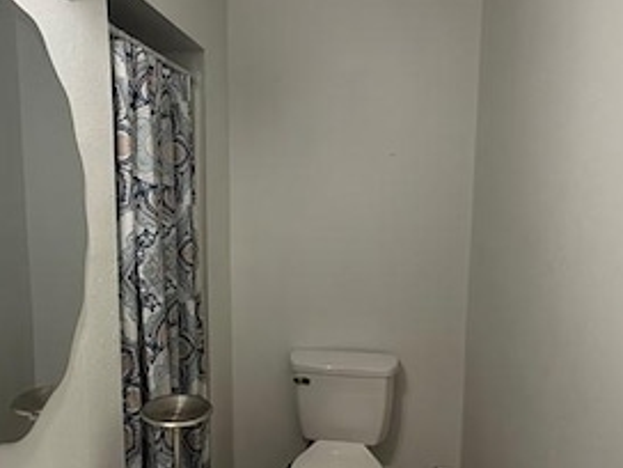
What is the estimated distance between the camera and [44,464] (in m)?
1.07

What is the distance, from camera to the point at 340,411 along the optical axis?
2476 millimetres

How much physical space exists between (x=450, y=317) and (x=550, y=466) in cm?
110

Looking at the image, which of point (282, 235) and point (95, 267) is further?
point (282, 235)

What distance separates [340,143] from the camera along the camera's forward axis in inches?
101

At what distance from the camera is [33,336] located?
105cm

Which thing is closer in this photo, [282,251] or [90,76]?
[90,76]

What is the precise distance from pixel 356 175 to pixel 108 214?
4.55 feet

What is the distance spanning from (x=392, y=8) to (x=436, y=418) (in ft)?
5.62

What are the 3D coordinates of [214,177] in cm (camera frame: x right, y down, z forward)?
(-41, -22, 241)

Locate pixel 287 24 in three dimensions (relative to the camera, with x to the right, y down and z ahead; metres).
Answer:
(-0.12, -0.85, 2.55)

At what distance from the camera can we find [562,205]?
156 cm

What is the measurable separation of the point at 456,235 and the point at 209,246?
1019 millimetres

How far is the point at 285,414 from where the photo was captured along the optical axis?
2694 mm

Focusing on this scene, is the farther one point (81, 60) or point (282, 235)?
point (282, 235)

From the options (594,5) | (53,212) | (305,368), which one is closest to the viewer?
(53,212)

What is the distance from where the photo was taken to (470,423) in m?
2.49

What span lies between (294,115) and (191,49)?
0.59 m

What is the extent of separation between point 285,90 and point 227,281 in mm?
839

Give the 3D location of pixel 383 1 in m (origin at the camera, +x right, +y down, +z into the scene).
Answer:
(0.26, -0.91, 2.51)

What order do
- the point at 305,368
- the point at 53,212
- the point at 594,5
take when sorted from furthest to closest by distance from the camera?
the point at 305,368 → the point at 594,5 → the point at 53,212

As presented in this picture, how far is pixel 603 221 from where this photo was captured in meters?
1.31

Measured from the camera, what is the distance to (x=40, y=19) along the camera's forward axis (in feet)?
3.51
